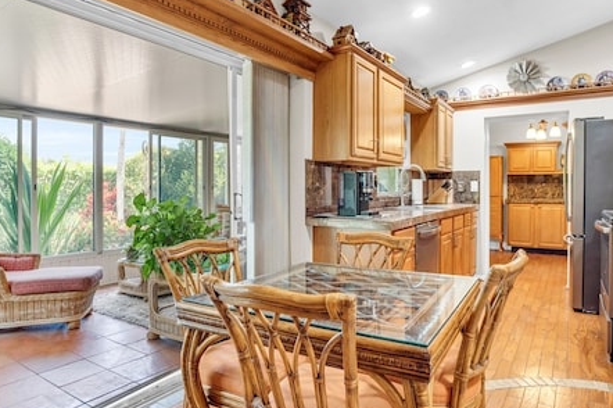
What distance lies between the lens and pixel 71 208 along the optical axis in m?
4.95

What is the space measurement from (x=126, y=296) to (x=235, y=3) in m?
3.50

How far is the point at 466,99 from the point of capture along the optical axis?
5.73 metres

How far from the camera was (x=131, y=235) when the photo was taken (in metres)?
5.51

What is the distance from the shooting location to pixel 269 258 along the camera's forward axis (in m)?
2.90

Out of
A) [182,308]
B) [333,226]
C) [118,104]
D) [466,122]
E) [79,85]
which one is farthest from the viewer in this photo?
[466,122]

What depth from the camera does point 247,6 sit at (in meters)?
2.31

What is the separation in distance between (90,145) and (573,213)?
538 cm

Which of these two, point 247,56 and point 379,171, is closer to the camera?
point 247,56

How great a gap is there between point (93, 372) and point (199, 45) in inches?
86.3

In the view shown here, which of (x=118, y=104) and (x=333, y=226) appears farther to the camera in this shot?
(x=118, y=104)

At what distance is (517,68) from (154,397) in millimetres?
5681

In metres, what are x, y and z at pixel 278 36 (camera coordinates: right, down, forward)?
(-0.18, -1.05, 2.55)

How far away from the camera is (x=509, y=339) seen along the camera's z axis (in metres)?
3.18

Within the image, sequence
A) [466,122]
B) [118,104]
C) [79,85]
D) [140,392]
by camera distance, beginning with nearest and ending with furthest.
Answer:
[140,392]
[79,85]
[118,104]
[466,122]

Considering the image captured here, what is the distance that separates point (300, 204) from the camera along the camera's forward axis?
3138 mm

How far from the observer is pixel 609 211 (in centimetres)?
338

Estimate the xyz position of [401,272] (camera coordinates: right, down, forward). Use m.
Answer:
(0.45, 0.33, 1.99)

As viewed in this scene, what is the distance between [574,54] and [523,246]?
3.37m

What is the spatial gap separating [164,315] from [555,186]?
678 cm

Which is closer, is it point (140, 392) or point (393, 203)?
point (140, 392)

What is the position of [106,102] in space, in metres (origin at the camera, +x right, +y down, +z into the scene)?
(-2.23, -1.13, 4.47)

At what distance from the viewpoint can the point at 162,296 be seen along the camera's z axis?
13.1 ft
